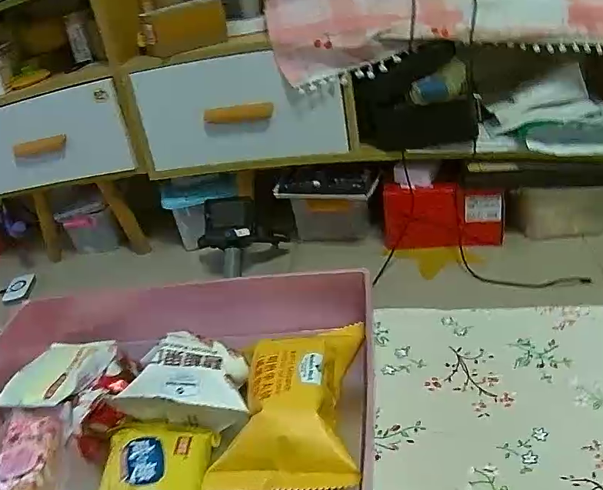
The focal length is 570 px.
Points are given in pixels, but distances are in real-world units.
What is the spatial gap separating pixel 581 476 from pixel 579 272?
0.792 metres

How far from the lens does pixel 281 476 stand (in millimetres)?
242

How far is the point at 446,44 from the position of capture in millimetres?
884

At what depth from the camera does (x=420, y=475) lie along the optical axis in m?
0.270

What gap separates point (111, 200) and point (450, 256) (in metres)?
0.672

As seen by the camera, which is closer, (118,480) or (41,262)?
(118,480)

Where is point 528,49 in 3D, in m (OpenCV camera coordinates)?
(0.414, -0.366, 0.938)

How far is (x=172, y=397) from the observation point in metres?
0.277

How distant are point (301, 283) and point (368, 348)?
0.088m

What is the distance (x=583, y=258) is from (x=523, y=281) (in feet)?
0.523

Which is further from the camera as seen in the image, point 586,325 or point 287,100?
point 287,100

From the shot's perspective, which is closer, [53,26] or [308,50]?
[308,50]

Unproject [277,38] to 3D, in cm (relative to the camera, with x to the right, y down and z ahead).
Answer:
(-3.0, -34.8, 91.4)

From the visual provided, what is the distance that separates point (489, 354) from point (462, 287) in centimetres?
63.4

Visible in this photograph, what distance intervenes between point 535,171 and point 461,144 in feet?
0.480

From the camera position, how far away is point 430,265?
3.356 ft

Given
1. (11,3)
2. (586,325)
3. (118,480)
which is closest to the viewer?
(118,480)

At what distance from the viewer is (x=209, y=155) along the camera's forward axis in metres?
1.026

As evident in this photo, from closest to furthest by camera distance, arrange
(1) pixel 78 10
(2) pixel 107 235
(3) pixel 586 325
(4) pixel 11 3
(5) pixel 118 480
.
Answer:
(5) pixel 118 480, (3) pixel 586 325, (4) pixel 11 3, (1) pixel 78 10, (2) pixel 107 235

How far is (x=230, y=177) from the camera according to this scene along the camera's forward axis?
109.6 cm

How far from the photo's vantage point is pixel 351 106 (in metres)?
0.959

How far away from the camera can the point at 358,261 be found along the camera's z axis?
106.5cm

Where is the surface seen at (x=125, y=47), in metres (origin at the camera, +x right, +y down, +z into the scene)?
(-0.306, -0.377, 0.980)
